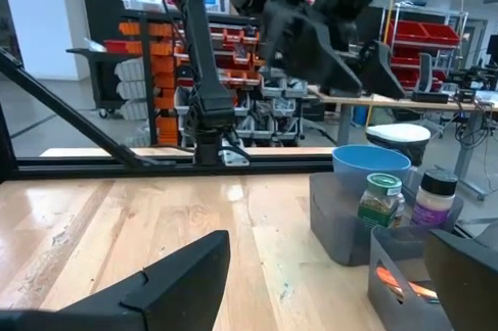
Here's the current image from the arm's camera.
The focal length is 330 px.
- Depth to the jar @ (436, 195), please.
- about 43.8 centimetres
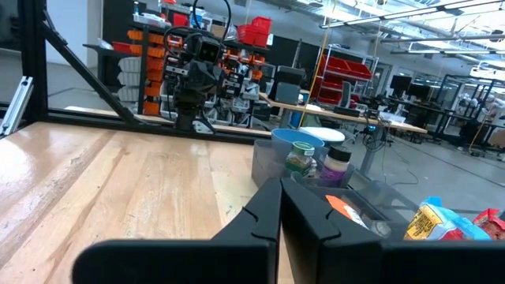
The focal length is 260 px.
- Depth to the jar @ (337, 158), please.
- about 51.1 centimetres
